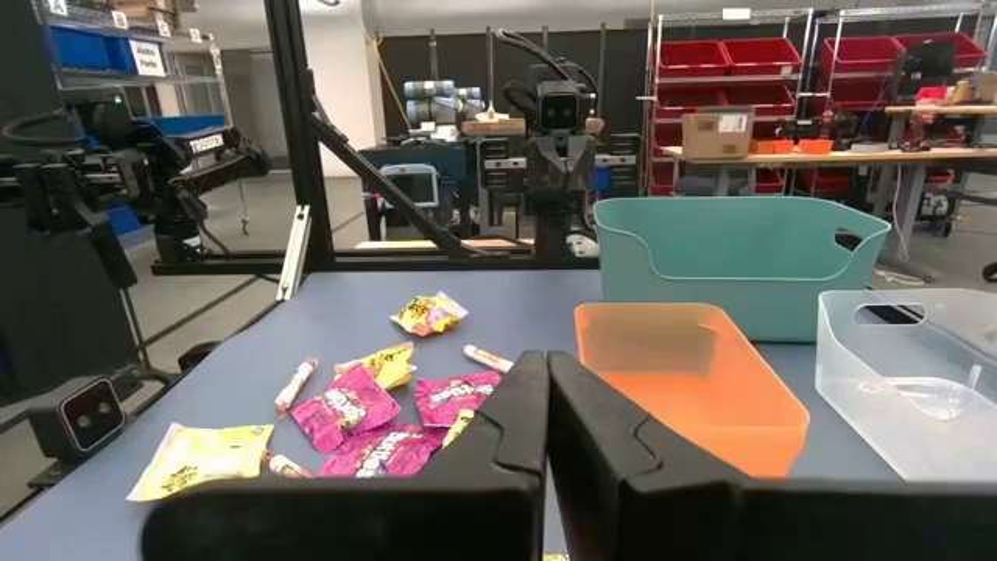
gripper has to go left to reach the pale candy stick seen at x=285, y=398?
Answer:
yes
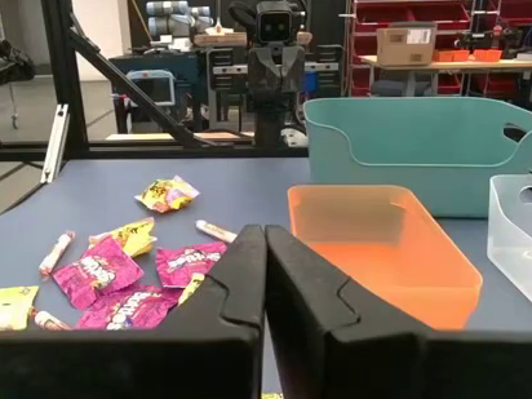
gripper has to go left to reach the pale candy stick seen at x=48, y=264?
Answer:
yes
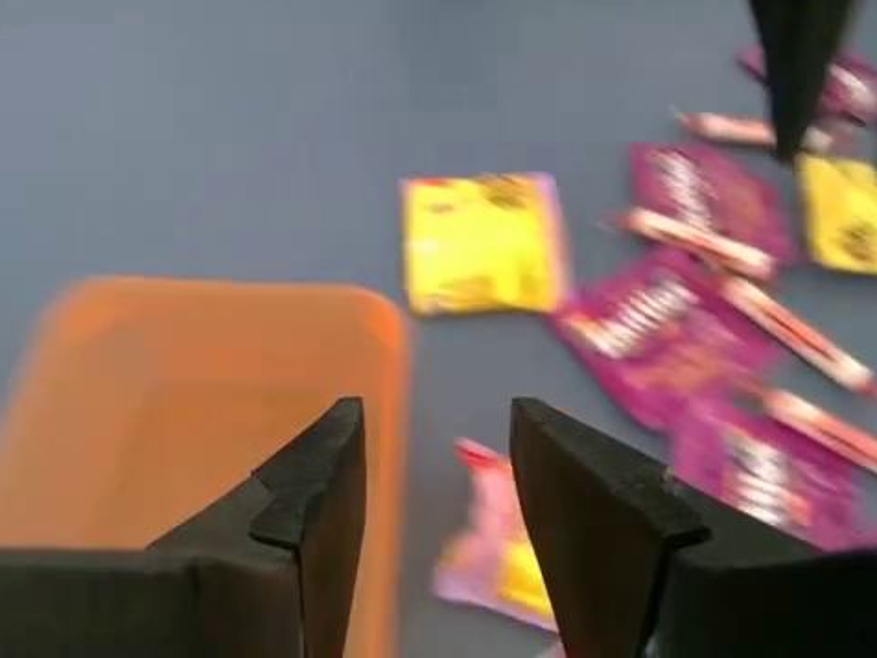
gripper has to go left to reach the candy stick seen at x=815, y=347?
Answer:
no
